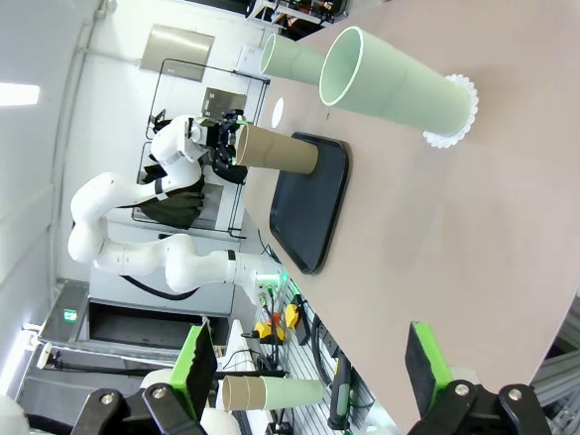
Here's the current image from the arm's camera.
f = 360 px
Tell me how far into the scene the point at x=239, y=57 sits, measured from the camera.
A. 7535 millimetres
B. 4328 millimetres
B.
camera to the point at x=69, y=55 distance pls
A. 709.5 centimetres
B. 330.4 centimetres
B.
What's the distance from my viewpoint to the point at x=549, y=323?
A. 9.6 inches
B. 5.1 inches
A.
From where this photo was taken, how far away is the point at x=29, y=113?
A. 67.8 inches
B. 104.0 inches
B.
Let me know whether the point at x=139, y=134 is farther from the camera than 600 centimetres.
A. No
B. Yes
A.
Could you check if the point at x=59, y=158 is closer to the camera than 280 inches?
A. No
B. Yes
B.
